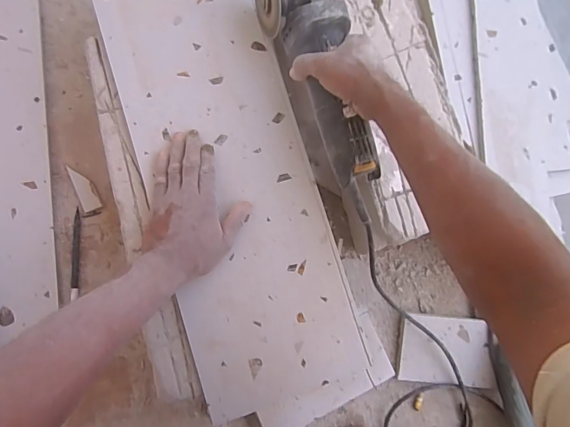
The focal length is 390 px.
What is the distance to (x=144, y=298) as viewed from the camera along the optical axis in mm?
350

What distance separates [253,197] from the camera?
48.3 cm

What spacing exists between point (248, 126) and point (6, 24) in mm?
378

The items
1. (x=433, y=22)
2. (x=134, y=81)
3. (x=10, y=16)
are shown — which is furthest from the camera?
(x=433, y=22)

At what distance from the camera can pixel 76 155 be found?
531 mm

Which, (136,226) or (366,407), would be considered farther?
(366,407)

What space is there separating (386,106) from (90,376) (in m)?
0.357

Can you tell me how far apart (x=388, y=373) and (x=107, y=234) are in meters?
0.459

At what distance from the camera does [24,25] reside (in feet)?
1.699

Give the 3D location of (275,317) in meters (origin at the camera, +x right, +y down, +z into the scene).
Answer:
(-0.013, 0.125, 0.475)

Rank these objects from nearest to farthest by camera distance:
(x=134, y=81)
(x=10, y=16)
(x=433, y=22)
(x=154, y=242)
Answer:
1. (x=154, y=242)
2. (x=134, y=81)
3. (x=10, y=16)
4. (x=433, y=22)

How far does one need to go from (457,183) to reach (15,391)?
1.213 feet

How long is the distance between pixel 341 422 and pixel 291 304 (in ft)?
0.776

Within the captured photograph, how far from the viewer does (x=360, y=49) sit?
43.5 cm

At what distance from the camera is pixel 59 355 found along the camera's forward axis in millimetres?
262

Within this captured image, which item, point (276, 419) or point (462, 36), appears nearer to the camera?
point (276, 419)

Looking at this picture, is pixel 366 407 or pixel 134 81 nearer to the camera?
pixel 134 81

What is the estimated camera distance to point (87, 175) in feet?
1.748

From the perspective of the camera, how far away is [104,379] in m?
0.516

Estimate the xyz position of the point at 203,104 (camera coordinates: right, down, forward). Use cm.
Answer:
(-10.3, -13.6, 48.0)

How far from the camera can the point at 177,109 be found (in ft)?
1.552

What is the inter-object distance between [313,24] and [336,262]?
0.283 m

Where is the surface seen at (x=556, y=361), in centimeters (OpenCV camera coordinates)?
(16.8, 9.2, 26.6)
